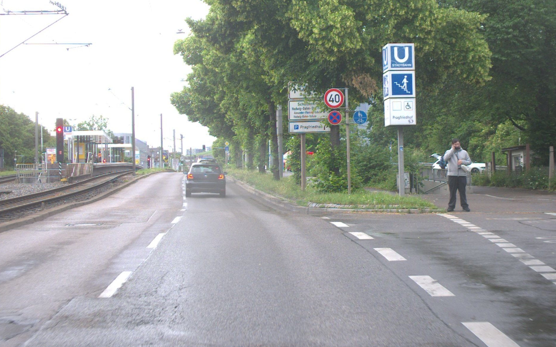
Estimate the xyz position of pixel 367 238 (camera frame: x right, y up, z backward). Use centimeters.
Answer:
(148, -106, -1672)

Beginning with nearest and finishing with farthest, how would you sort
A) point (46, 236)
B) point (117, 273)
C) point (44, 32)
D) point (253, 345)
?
point (253, 345) < point (117, 273) < point (46, 236) < point (44, 32)

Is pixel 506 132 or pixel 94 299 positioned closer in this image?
pixel 94 299

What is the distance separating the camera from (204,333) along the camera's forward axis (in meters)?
8.59

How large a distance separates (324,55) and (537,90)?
2437cm

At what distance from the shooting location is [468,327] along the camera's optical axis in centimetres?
893

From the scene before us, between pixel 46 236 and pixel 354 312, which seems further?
pixel 46 236

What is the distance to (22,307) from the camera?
980 centimetres

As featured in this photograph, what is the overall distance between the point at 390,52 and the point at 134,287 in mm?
21595

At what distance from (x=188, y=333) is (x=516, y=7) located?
3991cm

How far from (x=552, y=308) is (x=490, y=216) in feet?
41.7

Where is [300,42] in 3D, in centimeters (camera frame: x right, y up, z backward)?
(73, 421, -3273)

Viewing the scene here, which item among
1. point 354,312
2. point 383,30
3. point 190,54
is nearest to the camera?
point 354,312

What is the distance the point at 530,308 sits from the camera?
9.89 m

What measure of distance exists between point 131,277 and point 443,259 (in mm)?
4312

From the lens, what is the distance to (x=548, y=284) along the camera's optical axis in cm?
1152

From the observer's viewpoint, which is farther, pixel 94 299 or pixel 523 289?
pixel 523 289

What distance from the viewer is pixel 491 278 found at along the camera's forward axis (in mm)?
11979

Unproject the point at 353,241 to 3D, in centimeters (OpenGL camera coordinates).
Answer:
(124, -110, -1665)

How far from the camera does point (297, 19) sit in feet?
103

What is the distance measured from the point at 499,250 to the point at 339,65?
60.3ft

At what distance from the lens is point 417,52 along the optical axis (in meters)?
26.7

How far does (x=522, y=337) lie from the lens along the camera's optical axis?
847 centimetres
